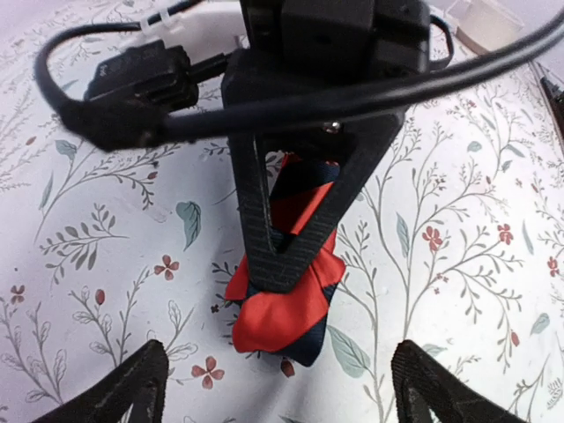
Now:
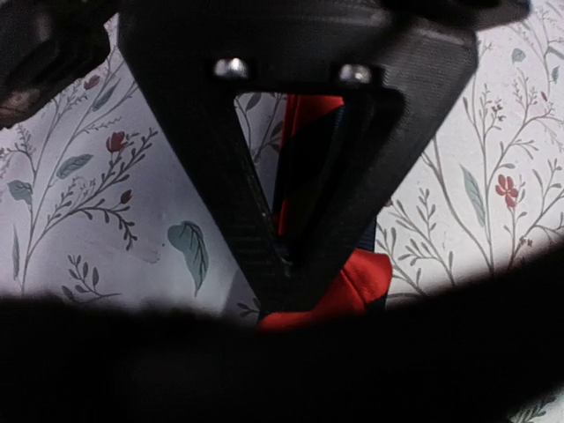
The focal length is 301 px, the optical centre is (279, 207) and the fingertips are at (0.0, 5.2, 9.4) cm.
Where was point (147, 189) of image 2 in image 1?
[169, 174]
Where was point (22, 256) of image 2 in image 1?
[52, 194]
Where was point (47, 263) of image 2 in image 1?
[73, 204]
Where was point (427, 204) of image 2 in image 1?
[364, 231]
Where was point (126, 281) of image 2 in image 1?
[135, 230]
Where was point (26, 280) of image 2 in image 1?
[50, 212]
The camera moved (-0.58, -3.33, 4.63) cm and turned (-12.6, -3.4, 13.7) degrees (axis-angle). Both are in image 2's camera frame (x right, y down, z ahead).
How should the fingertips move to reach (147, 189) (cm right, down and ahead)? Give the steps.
In image 1: (169, 174)
Lens distortion: small
Without the rotation = (169, 174) rotated by (12.6, 3.4, -13.7) degrees = (172, 132)
Shift in y = 132 − 189 = -57 px
Pixels from centre = 132 − 207 = -75 px
Depth = (focal length × move down − pixels from centre × move ahead) ÷ shift = (301 × (-3.33) − (-75) × 4.63) ÷ (-57) = (-1002.33 − (-347.25)) ÷ (-57) = -655.08 ÷ (-57) = 11.5 cm
Right of the camera ≈ -5.4 cm
Down from the camera ≈ -0.7 cm
From the fingertips = (right, down, depth) − fingertips = (-5.4, -0.7, 11.5) − (0.0, 5.2, 9.4) = (-5.4, -5.9, 2.1) cm
Would the fingertips close on that exact spot? no
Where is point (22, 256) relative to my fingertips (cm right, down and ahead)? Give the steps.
In image 1: (52, 194)
Lens distortion: significant, but it mostly cancels in the depth
Without the rotation = (52, 194) rotated by (12.6, 3.4, -13.7) degrees = (71, 180)
Shift in y = 180 − 256 = -76 px
Pixels from centre = 180 − 207 = -27 px
Depth = (focal length × move down − pixels from centre × move ahead) ÷ shift = (301 × (-3.33) − (-27) × 4.63) ÷ (-76) = (-1002.33 − (-125.01)) ÷ (-76) = -877.32 ÷ (-76) = 11.5 cm
Right of the camera ≈ -13.3 cm
Down from the camera ≈ 2.6 cm
From the fingertips = (right, down, depth) − fingertips = (-13.3, 2.6, 11.5) − (0.0, 5.2, 9.4) = (-13.3, -2.6, 2.1) cm
Would the fingertips close on that exact spot? no
